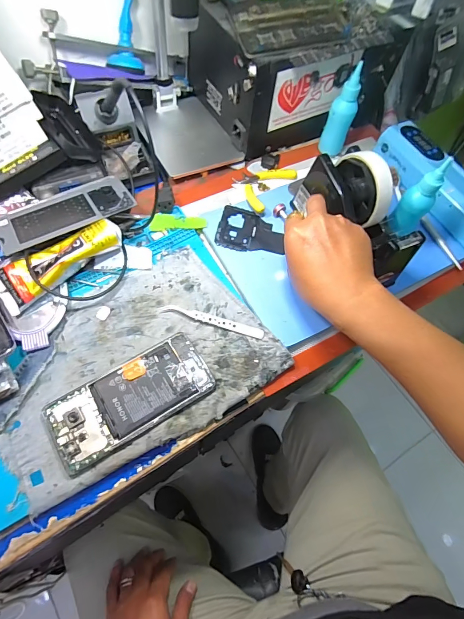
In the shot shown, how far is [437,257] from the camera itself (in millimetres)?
464

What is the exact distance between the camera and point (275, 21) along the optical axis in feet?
1.406

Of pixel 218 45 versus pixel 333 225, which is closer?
pixel 333 225

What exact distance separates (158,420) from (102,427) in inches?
2.13

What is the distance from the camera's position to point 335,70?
0.471 meters

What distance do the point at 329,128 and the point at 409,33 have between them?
14.3 centimetres

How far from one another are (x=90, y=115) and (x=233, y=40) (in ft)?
0.676

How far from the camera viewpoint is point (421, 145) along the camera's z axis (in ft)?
1.651

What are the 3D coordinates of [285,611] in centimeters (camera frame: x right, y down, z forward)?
(7.1, 40.8, 45.7)

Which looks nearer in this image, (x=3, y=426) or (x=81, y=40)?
(x=3, y=426)

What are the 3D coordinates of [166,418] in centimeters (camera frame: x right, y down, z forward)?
(-6.6, 10.9, 33.7)

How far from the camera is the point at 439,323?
1.494 metres

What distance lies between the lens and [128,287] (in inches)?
15.95

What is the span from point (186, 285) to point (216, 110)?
0.302m

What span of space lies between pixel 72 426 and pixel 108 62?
1.688 ft

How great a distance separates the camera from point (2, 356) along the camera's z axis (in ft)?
1.061

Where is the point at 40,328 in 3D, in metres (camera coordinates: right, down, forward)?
(-0.208, 0.021, 0.367)

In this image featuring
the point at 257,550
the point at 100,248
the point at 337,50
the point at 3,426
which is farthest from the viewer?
the point at 257,550

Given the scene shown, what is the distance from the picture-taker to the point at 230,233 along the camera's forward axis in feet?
1.474

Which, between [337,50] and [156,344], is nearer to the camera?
[156,344]

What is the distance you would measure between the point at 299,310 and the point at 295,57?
0.299m

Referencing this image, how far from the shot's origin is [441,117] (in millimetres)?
1361

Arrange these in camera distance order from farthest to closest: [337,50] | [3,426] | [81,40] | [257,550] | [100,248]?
[257,550], [81,40], [337,50], [100,248], [3,426]
